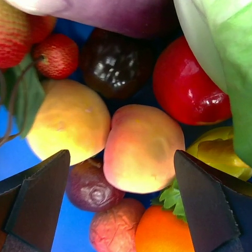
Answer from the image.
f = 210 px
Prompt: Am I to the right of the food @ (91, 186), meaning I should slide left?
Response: Yes.

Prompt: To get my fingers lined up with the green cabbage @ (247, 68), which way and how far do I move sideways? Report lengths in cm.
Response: Right by 4.9 cm.

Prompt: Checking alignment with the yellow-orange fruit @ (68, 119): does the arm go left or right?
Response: Left.

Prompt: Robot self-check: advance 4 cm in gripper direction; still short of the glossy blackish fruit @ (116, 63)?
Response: Yes.

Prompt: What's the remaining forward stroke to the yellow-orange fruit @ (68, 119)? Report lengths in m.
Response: 0.025 m.

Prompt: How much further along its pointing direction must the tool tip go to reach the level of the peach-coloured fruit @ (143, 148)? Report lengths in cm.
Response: 0.6 cm.

